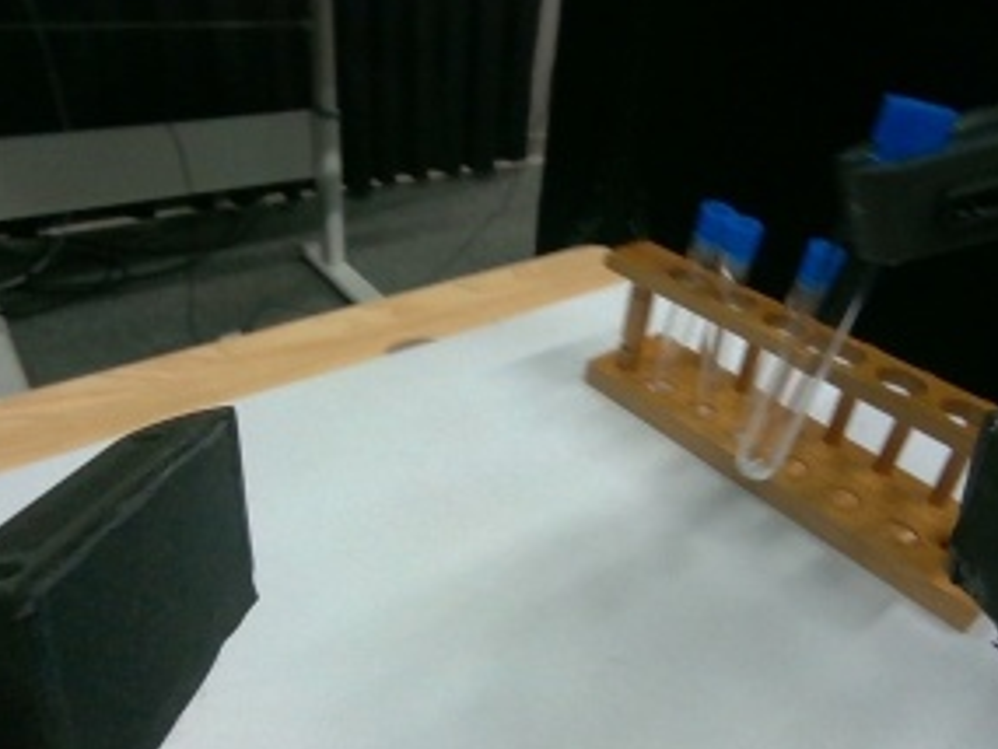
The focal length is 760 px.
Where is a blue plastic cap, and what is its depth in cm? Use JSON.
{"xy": [919, 124], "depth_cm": 17.8}
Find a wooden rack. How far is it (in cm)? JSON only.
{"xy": [880, 512], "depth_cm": 36.8}
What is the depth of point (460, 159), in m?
2.56
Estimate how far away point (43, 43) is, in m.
1.54
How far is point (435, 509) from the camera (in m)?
0.36
